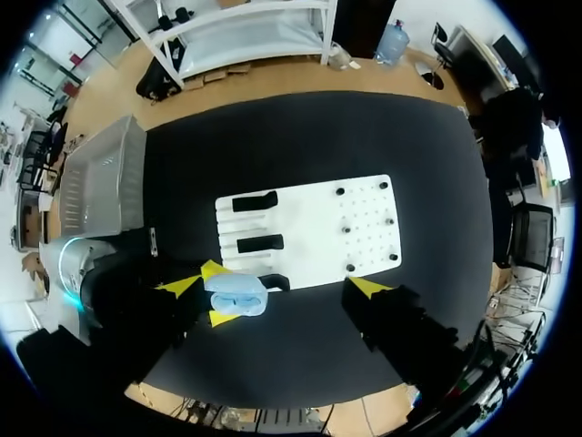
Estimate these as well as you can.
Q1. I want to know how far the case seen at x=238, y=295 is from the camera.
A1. 14.8 cm

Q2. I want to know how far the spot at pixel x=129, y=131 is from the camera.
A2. 26.1 cm

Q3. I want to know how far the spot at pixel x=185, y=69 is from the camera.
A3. 103.9 cm

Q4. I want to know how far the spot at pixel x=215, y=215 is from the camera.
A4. 30.1 cm

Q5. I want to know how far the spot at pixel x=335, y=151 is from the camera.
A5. 30.3 cm

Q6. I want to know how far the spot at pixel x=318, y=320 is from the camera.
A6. 27.8 cm

